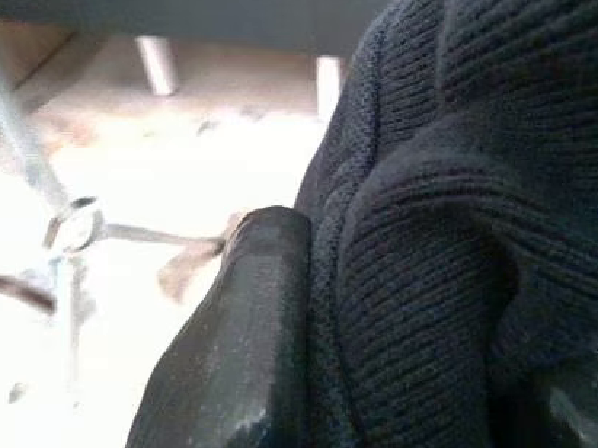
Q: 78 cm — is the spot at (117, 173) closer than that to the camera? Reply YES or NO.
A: NO.
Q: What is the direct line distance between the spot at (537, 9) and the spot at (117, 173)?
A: Just about 1.106 m.
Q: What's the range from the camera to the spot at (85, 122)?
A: About 1.209 m.
